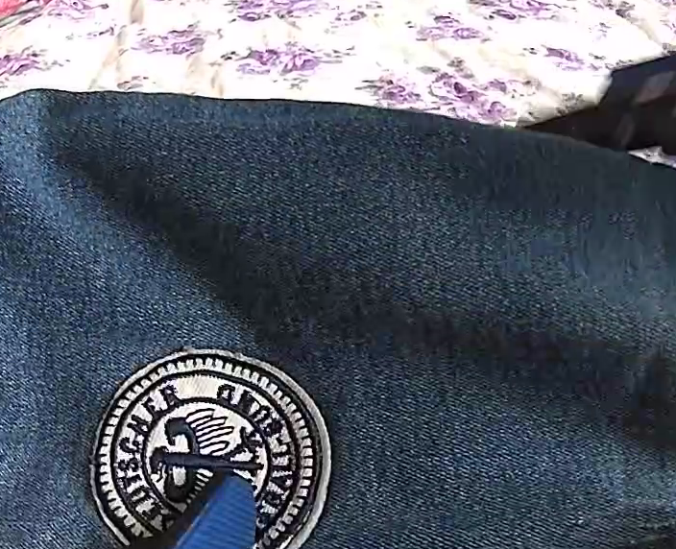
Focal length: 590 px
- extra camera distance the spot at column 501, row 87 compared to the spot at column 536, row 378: 14.8 centimeters.
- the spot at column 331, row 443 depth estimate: 11.7 centimeters.
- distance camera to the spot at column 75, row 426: 11.6 centimeters.
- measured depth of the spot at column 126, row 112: 14.2 centimeters.
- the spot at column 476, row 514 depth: 10.7 centimeters.
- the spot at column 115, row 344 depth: 12.6 centimeters.
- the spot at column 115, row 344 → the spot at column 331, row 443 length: 5.3 centimeters.
